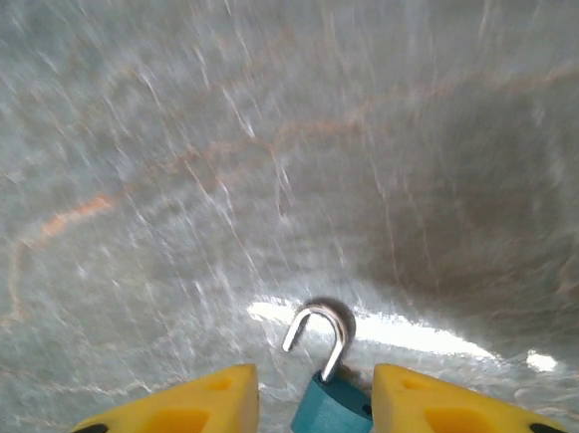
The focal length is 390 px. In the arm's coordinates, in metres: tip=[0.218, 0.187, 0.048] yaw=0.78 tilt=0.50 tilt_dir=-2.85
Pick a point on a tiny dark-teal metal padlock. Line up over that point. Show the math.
Tiny dark-teal metal padlock: at (332, 423)
Spot straight below the gripper: (365, 322)
Error right in the picture ≈ -0.006 m
Error up in the picture ≈ -0.032 m
Picture right, in the arm's axes = (cos(yaw), sin(yaw)) = (cos(0.78), sin(0.78)) = (0.711, 0.703)
Picture up, in the arm's axes = (-sin(yaw), cos(yaw)) = (-0.703, 0.711)
Move = error right · picture right + error up · picture up = -0.006 · (0.711, 0.703) + (-0.032) · (-0.703, 0.711) = (0.018, -0.027) m
Target = tip + move = (0.218, 0.187) + (0.018, -0.027) = (0.236, 0.160) m
Length of the move = √(0.018² + (-0.027)²) = 0.032 m
Lined up before the move (within 0.02 m)? 0.032 ≥ 0.02, so no
